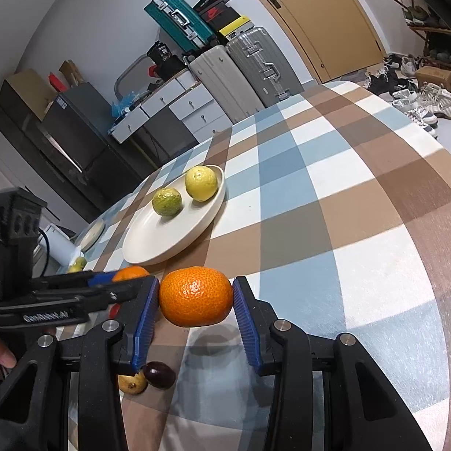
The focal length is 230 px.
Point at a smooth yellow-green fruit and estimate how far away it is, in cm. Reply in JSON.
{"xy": [202, 185], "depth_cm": 30.5}
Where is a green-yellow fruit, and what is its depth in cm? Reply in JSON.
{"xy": [167, 202], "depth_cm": 34.1}
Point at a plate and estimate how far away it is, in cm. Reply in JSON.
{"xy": [155, 238], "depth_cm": 35.7}
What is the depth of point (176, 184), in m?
0.413
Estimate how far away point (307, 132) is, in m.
0.291
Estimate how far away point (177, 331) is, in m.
0.197
